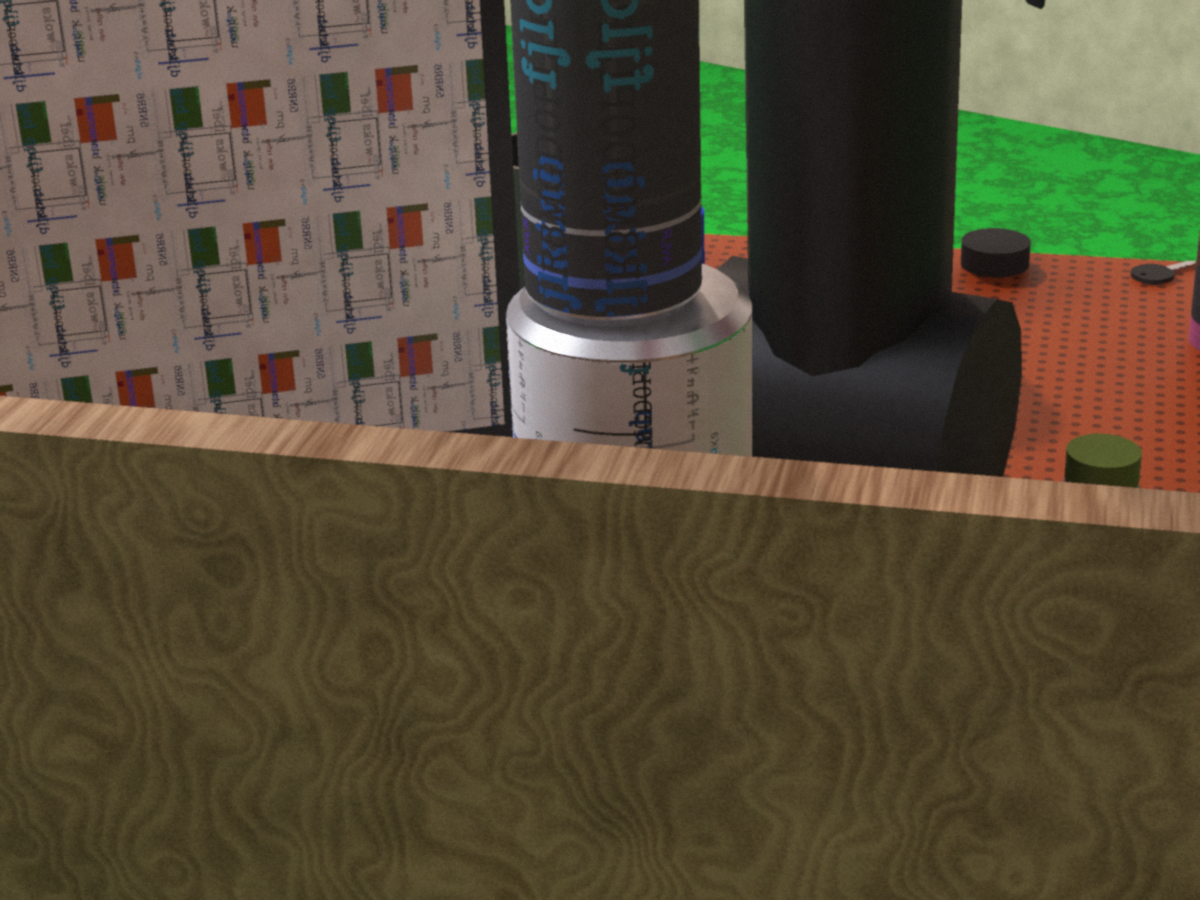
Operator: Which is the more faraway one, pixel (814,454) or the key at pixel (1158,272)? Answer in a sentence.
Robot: Checking pixel (814,454) against the key at pixel (1158,272), the farther from the camera turns out to be the key at pixel (1158,272).
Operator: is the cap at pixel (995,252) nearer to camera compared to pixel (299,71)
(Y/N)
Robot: N.
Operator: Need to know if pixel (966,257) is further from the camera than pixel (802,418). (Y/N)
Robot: Y.
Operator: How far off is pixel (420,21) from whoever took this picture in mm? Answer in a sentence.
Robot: The depth of pixel (420,21) is 751mm.
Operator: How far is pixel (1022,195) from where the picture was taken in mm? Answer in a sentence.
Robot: The camera sees pixel (1022,195) at a depth of 3584mm.
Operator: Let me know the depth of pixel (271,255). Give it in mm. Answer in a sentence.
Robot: The distance between the lens and pixel (271,255) is 777mm.
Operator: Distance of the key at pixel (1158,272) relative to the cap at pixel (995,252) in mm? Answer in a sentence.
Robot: The vector from the cap at pixel (995,252) to the key at pixel (1158,272) has a length of 98mm.
